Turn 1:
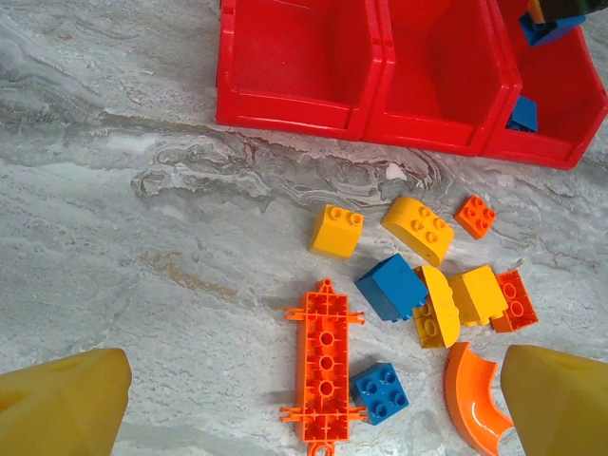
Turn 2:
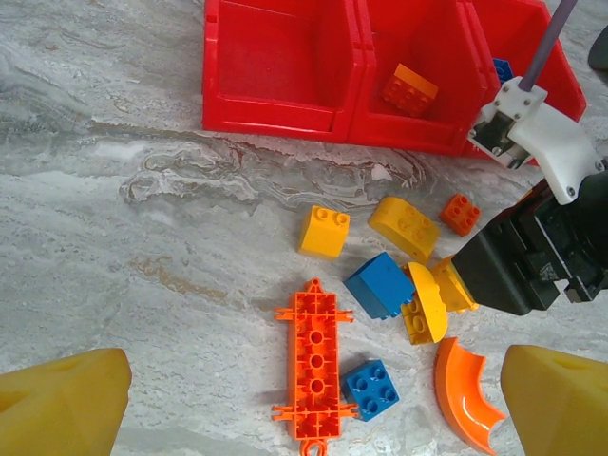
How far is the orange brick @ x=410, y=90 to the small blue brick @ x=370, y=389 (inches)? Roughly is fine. Around 11 inches.
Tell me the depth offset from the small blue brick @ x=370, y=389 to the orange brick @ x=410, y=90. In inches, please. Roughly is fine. The orange brick @ x=410, y=90 is farther by 4 inches.
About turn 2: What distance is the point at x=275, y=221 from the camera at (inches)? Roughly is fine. Depth: 12 inches.
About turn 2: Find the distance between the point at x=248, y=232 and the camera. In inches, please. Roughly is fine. I'd estimate 12 inches.
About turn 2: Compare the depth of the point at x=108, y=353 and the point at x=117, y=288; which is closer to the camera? It looks like the point at x=108, y=353 is nearer.
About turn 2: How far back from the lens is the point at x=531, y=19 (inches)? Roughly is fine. The depth is 16 inches.
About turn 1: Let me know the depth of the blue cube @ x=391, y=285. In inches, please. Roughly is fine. It's roughly 11 inches from the lens.
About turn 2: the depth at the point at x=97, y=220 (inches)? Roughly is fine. 10 inches from the camera.
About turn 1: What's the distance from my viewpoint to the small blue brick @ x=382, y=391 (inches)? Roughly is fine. Roughly 10 inches.
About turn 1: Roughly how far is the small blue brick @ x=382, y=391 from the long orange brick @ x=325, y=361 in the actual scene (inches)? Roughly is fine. About 2 inches.
